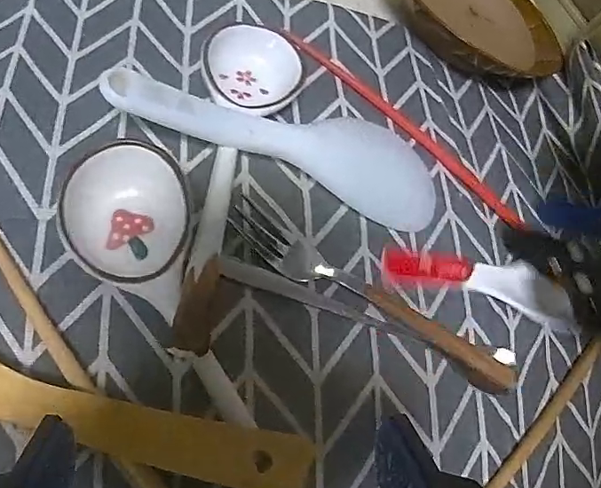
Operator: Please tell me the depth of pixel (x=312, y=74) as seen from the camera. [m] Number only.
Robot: 0.289
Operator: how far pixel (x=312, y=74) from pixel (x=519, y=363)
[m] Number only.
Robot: 0.186
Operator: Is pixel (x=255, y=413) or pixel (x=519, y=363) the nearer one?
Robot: pixel (x=255, y=413)
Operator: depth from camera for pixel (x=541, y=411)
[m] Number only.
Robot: 0.252
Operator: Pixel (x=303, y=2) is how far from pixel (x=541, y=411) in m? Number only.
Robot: 0.264
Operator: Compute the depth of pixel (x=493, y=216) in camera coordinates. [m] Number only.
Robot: 0.294
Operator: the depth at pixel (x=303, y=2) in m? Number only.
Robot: 0.309
